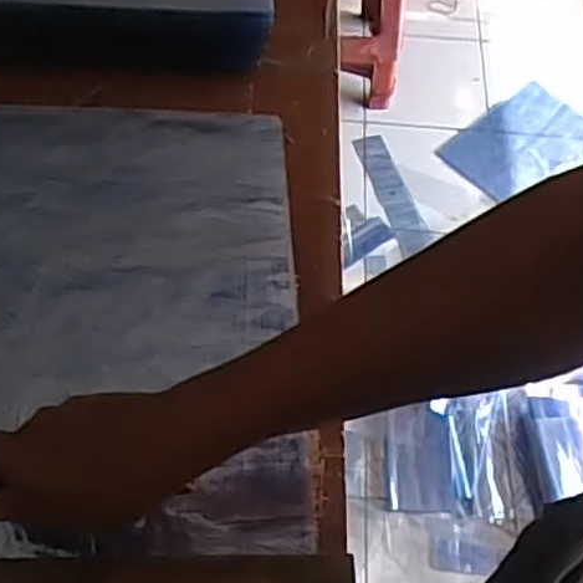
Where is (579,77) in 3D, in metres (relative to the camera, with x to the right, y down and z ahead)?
(0.808, -0.599, 2.278)

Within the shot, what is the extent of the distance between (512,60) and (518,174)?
412 millimetres

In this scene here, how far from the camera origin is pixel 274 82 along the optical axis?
0.738 m

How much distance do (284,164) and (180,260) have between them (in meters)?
0.133

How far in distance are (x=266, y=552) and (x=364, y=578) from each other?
0.928 meters

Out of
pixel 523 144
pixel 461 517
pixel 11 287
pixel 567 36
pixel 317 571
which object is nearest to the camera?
pixel 317 571

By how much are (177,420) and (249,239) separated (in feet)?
0.823

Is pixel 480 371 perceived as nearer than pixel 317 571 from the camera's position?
Yes

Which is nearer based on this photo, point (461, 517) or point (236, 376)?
point (236, 376)

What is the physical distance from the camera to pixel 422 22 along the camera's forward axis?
6.956 ft

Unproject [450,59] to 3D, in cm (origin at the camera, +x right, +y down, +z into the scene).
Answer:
(40.8, -59.8, 207.2)

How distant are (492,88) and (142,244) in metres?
1.661

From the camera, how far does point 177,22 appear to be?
0.685 m

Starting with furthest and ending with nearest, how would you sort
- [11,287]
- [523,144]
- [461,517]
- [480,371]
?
[523,144] → [461,517] → [11,287] → [480,371]

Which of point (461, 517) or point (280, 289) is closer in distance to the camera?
point (280, 289)

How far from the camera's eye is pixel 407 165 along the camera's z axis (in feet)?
6.165

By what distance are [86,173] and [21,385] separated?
0.189 metres

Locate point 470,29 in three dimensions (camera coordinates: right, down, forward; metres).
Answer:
(0.477, -0.701, 2.158)

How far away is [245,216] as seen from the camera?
0.651 metres

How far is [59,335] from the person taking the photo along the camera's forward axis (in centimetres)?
56.8

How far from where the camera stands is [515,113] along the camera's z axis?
198.7 centimetres

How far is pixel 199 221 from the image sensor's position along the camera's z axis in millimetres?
639

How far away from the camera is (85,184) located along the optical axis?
63.4cm
